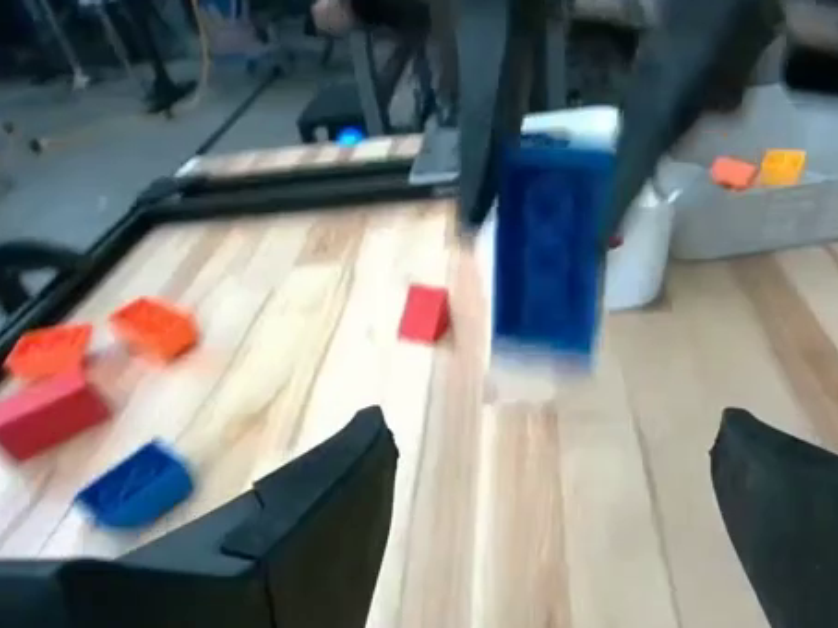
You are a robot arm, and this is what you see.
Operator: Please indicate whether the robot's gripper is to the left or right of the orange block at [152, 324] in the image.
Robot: right
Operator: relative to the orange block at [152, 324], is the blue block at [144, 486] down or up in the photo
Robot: down
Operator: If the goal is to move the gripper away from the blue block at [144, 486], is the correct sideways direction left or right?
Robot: right
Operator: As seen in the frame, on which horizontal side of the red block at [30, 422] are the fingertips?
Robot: right
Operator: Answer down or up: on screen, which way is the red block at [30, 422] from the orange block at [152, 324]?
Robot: down
